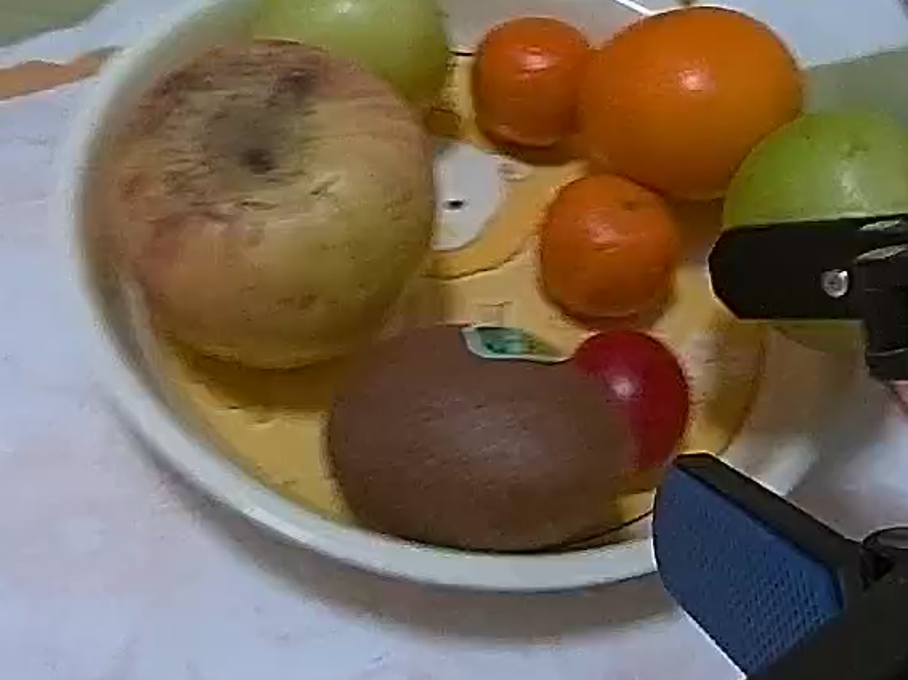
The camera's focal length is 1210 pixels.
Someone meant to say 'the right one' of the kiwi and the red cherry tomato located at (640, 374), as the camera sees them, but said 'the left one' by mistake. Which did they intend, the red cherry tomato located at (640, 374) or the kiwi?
the red cherry tomato
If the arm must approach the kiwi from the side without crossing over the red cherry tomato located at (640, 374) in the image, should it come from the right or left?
left
